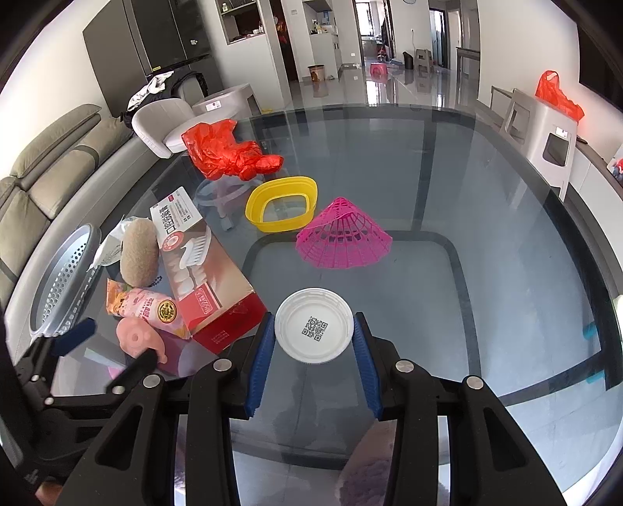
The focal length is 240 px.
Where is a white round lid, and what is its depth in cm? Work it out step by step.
Pixel: (314, 324)
Edges: (314, 287), (314, 363)
Apparent size = 363 - 287 = 76 px
Real size ~ 4.0 cm
Distance = focal length * real size / apparent size = 240 * 4.0 / 76 = 12.6 cm
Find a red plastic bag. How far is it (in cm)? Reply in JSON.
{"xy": [215, 153], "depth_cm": 27.1}
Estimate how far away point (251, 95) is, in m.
0.98
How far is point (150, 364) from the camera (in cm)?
12.7
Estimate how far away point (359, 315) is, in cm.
11.9
